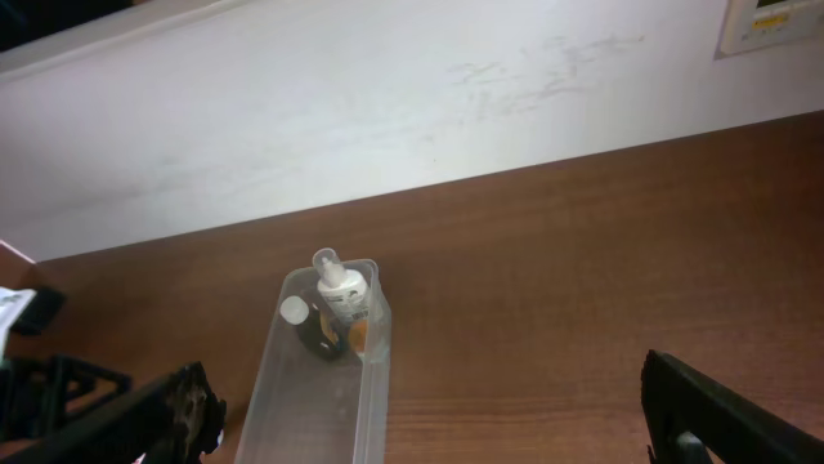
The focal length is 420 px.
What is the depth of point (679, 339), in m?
0.468
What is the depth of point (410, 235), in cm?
68.7
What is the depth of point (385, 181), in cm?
75.1
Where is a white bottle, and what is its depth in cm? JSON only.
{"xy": [341, 284], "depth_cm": 52.5}
